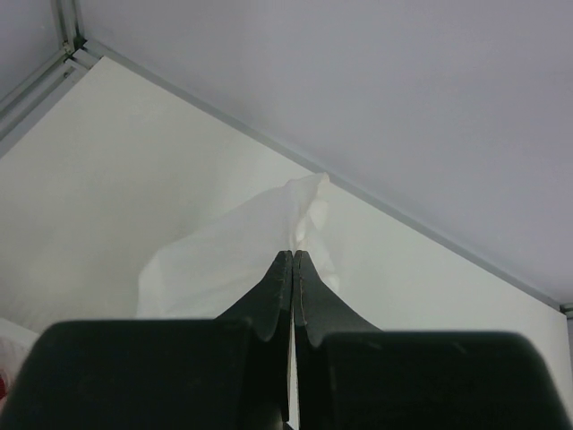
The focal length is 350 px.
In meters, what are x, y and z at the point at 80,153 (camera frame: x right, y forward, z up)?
(-0.310, 0.509, 0.091)

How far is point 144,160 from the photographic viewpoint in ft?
1.787

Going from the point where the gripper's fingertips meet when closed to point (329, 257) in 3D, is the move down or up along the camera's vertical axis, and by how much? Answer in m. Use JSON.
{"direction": "down", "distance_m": 0.052}

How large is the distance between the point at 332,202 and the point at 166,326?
63.2 cm

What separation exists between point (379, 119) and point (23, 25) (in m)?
0.543

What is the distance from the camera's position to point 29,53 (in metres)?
0.536

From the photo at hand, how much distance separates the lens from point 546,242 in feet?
2.187

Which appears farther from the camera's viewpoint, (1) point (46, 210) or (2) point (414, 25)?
(1) point (46, 210)

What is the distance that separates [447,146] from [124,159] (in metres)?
0.505

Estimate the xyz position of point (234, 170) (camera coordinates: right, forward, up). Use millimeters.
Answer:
(-98, 601, 77)

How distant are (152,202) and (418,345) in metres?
0.539

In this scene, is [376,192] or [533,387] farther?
[376,192]

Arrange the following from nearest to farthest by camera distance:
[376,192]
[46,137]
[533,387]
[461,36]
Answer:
[533,387], [461,36], [46,137], [376,192]

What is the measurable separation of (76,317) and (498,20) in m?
0.611

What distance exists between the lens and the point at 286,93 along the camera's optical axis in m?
0.568

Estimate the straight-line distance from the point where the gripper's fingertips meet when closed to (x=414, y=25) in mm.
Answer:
402

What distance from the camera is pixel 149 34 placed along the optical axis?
554mm

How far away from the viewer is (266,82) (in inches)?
22.18

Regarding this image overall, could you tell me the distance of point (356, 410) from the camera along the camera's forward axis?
0.029m

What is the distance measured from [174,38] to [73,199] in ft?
0.951

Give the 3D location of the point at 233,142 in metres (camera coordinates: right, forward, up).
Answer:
(-0.103, 0.623, 0.129)

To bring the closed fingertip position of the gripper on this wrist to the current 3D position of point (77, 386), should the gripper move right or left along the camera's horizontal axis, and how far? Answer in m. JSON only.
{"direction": "left", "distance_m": 0.020}

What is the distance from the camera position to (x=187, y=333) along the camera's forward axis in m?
0.034

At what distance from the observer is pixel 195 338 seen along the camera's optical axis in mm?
33

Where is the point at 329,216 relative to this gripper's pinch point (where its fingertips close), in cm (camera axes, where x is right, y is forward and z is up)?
(6.9, 49.5, 1.8)

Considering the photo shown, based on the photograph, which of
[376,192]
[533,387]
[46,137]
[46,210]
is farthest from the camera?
[376,192]

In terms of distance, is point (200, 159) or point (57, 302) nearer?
point (57, 302)
